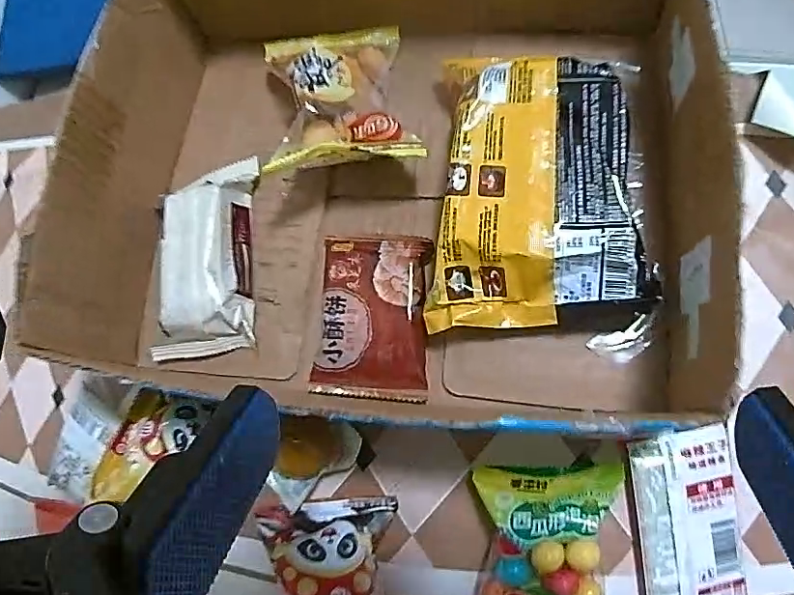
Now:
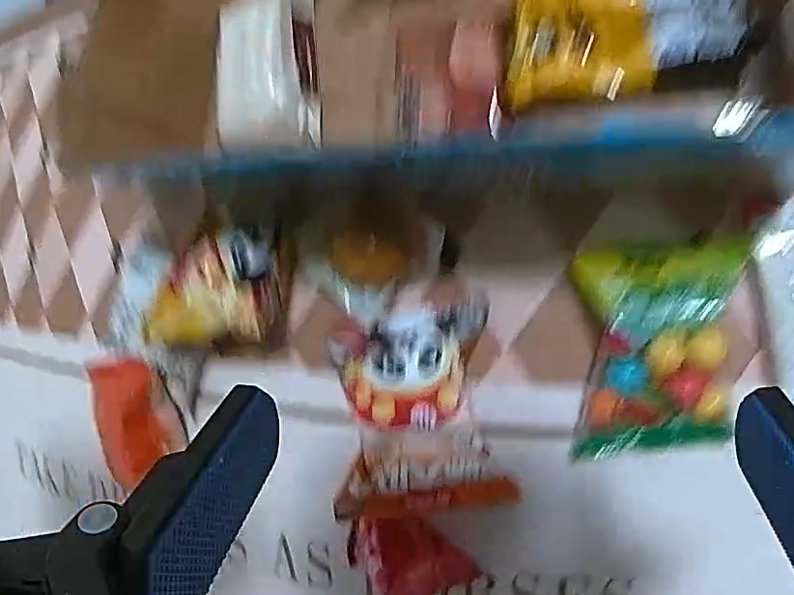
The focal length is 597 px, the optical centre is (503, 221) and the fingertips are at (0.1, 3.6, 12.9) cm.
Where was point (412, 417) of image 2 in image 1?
out of view
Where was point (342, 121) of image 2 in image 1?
[273, 326]
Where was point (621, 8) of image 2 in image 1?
[533, 251]
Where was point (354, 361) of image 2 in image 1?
[282, 543]
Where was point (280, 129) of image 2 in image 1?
[216, 321]
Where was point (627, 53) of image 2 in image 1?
[535, 292]
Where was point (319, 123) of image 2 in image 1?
[252, 322]
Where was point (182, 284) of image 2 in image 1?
[125, 454]
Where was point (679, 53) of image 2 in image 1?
[584, 293]
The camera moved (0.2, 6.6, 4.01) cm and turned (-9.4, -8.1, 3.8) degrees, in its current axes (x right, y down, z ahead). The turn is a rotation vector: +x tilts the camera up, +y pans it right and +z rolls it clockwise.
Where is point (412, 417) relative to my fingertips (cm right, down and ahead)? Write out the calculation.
Same point in image 1: out of view, so can't triangulate
Depth by eye ≈ 29.6 cm
Right of the camera ≈ -4.7 cm
Down from the camera ≈ 10.2 cm
From the fingertips = (right, down, depth) − fingertips = (-4.7, 10.2, 29.6) − (0.1, 3.6, 12.9) = (-4.8, 6.6, 16.7) cm
If I closed now, would that point be between the fingertips? no
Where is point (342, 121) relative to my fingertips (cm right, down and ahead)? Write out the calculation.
Same point in image 1: (273, 326)
Lens distortion: too large to triangulate
Depth by eye ≈ 32.3 cm
Right of the camera ≈ -9.0 cm
Down from the camera ≈ -5.6 cm
From the fingertips = (right, down, depth) − fingertips = (-9.0, -5.6, 32.3) − (0.1, 3.6, 12.9) = (-9.1, -9.2, 19.4) cm
If I closed now, would that point be between the fingertips? no
